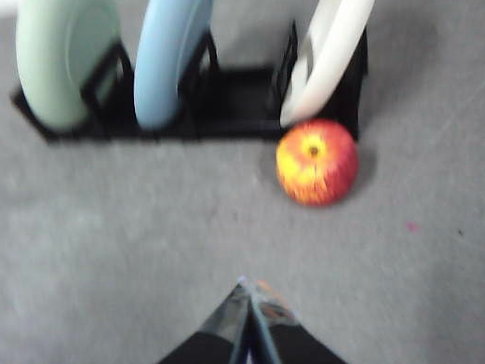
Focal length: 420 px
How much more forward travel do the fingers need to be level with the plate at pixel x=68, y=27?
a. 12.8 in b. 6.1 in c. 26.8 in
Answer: a
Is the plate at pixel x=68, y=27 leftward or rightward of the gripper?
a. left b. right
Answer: a
